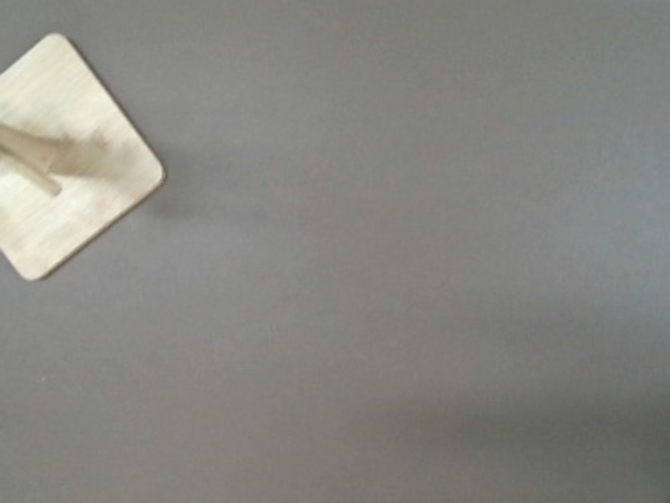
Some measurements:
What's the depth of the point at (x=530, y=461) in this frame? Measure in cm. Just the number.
60.9
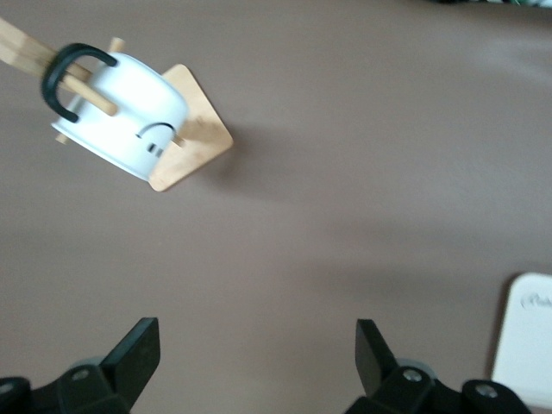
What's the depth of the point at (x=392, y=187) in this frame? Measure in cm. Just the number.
56.5
